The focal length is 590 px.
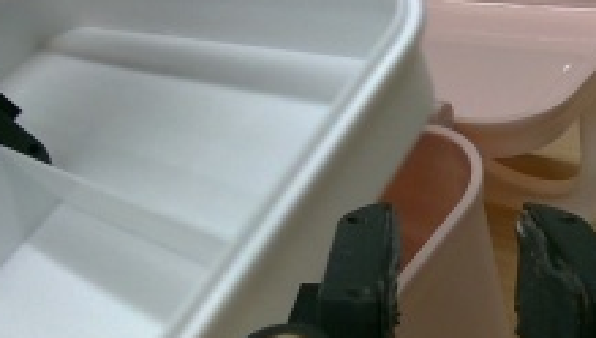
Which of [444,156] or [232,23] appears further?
[232,23]

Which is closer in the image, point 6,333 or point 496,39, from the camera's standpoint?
point 6,333

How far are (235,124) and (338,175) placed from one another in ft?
0.242

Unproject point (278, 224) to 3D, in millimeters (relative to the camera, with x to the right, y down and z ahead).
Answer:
(-3, 11, 118)

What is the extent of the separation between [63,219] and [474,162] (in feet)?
0.435

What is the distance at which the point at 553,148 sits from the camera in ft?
1.085

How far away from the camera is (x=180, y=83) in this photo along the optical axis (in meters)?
0.227

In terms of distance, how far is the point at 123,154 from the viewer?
21.4 centimetres

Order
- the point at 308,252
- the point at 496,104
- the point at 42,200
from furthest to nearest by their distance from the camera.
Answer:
the point at 496,104 → the point at 42,200 → the point at 308,252

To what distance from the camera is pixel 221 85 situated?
214 millimetres

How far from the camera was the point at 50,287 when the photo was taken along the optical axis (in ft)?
0.619

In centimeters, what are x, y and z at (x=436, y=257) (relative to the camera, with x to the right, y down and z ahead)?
(3.3, 2.1, 13.8)

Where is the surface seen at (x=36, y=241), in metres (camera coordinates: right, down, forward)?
(-0.081, 0.024, 0.204)

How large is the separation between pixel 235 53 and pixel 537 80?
0.124 m

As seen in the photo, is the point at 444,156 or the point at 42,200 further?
the point at 42,200

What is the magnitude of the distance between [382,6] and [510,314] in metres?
0.166

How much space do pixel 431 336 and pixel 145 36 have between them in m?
0.163

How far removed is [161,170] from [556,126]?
0.414 feet

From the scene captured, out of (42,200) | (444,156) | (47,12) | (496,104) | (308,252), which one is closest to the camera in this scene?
(308,252)

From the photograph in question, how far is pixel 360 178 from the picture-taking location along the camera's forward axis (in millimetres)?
137

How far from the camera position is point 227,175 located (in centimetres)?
18.4

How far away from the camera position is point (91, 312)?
17.5 centimetres

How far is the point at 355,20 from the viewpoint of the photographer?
0.167 metres
